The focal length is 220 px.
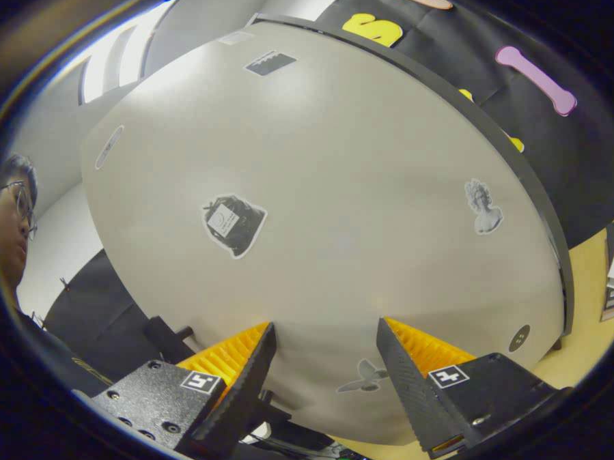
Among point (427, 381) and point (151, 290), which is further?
point (151, 290)

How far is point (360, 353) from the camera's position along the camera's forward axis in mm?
147

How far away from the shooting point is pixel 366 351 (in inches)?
5.76

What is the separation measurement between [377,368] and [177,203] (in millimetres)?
251

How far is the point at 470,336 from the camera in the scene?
0.416 ft

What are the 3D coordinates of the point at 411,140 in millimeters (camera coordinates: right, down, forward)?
(79, -79, 141)

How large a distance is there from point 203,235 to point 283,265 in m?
0.080

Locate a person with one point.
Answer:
[16,211]

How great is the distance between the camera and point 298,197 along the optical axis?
159mm

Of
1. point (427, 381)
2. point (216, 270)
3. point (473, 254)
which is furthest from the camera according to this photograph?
point (216, 270)

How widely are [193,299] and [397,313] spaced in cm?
18.0

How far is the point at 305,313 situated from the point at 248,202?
108 mm

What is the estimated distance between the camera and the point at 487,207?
12.7 cm

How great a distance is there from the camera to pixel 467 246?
132 millimetres

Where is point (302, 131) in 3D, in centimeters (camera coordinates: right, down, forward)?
(-0.5, -9.0, 16.0)

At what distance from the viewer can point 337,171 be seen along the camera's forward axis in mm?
154

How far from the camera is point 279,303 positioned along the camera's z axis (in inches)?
6.34

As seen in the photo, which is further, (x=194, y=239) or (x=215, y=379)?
(x=194, y=239)
